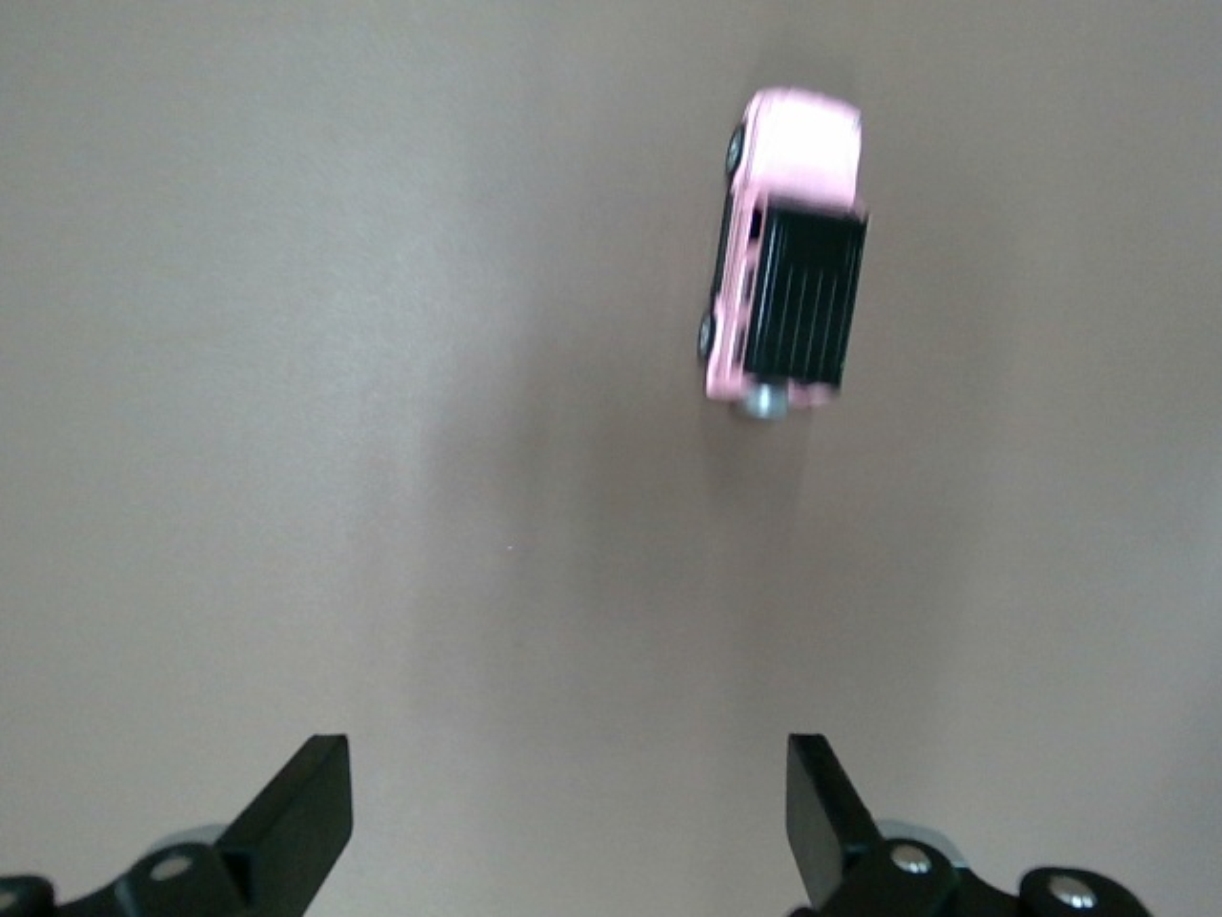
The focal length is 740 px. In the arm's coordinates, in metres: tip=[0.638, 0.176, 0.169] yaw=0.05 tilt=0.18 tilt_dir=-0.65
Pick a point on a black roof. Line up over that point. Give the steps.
Black roof: at (808, 268)
Spot straight below the gripper: (540, 530)
Offset right in the image ≈ 0.104 m
Offset up in the image ≈ 0.110 m
Image right, in the arm's axes = (cos(yaw), sin(yaw)) = (cos(0.05), sin(0.05)) = (0.999, 0.050)
Image up, in the arm's axes = (-sin(yaw), cos(yaw)) = (-0.050, 0.999)
Move = offset right × image right + offset up × image up = 0.104 × (0.999, 0.050) + 0.110 × (-0.050, 0.999) = (0.098, 0.115) m
New position = tip + move = (0.638, 0.176) + (0.098, 0.115) = (0.736, 0.291) m
Distance to move = √(0.098² + 0.115²) = 0.151 m
Lined up before moving (within 0.02 m)? 0.151 ≥ 0.02, so no
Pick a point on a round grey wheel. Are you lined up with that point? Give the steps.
Round grey wheel: at (739, 134)
Spot straight below the gripper: (540, 530)
Offset right in the image ≈ 0.090 m
Offset up in the image ≈ 0.168 m
Image right, in the arm's axes = (cos(yaw), sin(yaw)) = (cos(0.05), sin(0.05)) = (0.999, 0.050)
Image up, in the arm's axes = (-sin(yaw), cos(yaw)) = (-0.050, 0.999)
Move = offset right × image right + offset up × image up = 0.090 × (0.999, 0.050) + 0.168 × (-0.050, 0.999) = (0.082, 0.172) m
New position = tip + move = (0.638, 0.176) + (0.082, 0.172) = (0.720, 0.348) m
Distance to move = √(0.082² + 0.172²) = 0.191 m
Lined up (within 0.02 m)? 0.191 ≥ 0.02, so no
